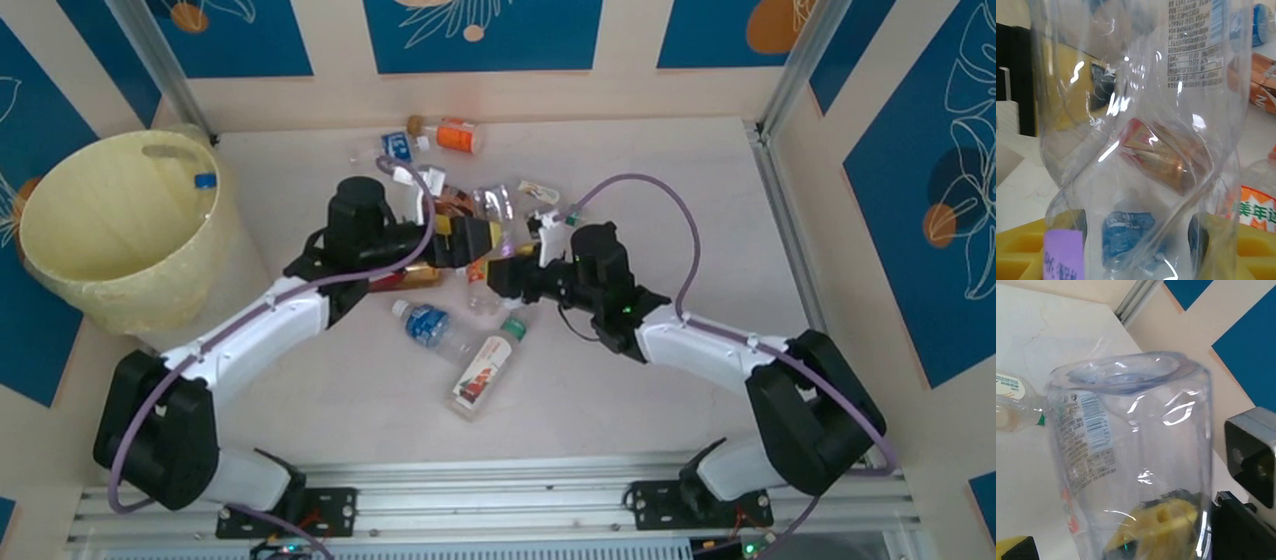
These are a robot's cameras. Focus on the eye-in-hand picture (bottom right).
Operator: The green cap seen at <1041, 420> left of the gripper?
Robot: Yep.
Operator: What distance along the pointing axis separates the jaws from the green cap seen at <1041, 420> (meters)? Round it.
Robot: 0.26m.
